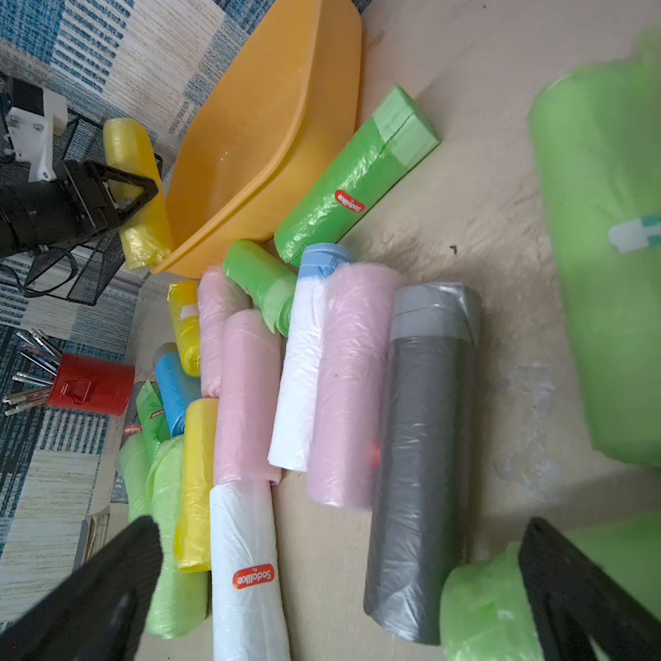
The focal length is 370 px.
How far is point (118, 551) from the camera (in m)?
0.08
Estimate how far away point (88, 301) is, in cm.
74.2
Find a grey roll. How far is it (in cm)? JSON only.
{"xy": [418, 529], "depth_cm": 16.2}
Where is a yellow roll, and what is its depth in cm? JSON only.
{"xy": [201, 416], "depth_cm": 34.8}
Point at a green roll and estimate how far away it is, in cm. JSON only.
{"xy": [396, 139], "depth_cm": 25.2}
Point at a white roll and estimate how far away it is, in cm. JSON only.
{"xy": [245, 581], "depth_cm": 24.4}
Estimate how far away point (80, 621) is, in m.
0.07
